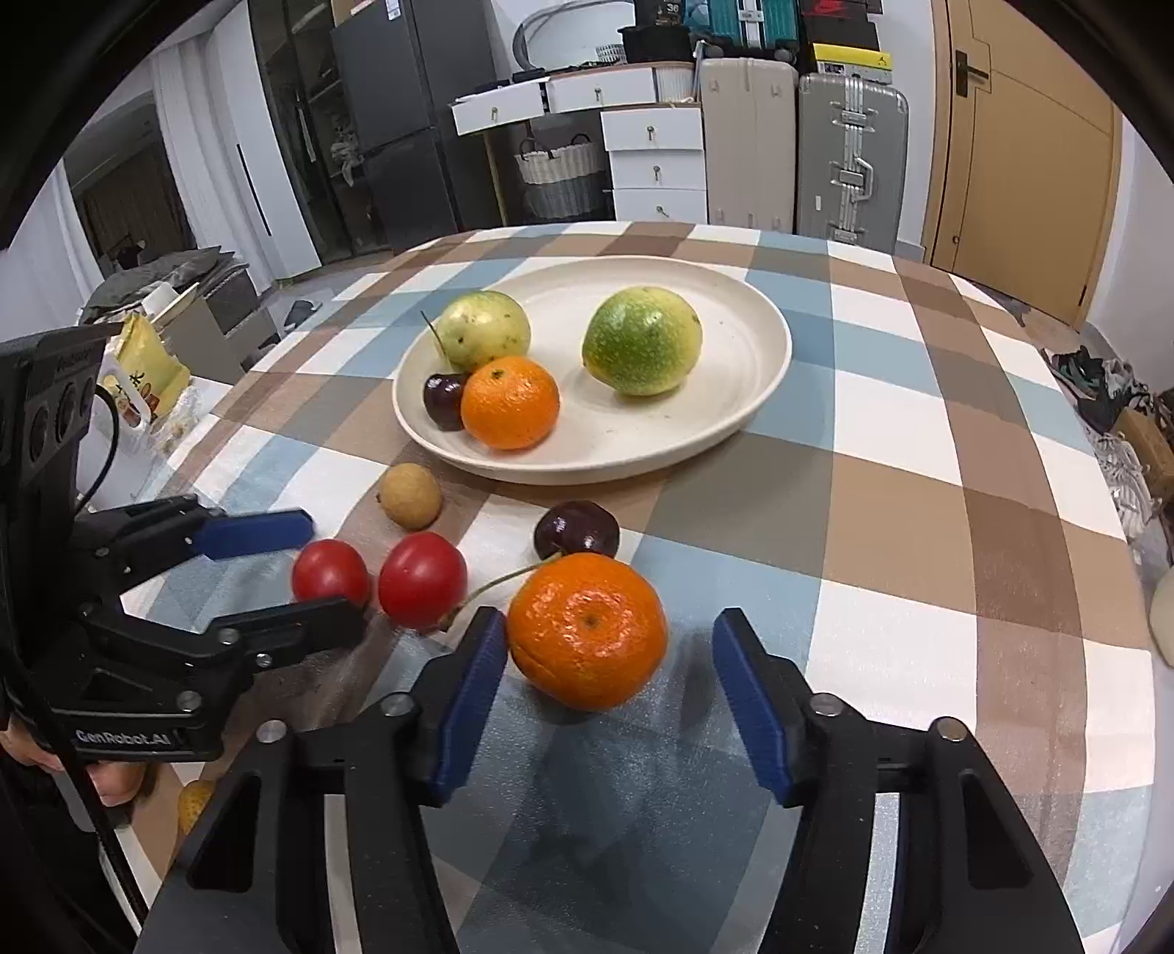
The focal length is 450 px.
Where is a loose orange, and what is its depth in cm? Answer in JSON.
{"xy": [587, 629], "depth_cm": 12.4}
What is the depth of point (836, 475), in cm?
19.8
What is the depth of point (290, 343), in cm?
40.6
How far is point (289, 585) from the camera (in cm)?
19.0
